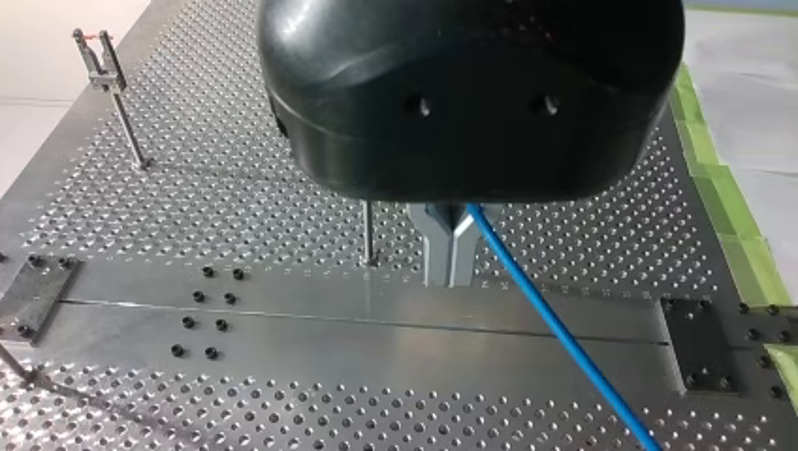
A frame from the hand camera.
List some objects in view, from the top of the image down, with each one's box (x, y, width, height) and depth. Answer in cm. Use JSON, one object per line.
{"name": "metal clamp", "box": [73, 28, 78, 143], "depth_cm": 58.2}
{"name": "metal post", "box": [111, 92, 36, 77], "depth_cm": 67.2}
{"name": "metal post", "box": [361, 201, 15, 64], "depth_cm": 58.7}
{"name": "metal post", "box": [0, 344, 30, 37], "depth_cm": 46.4}

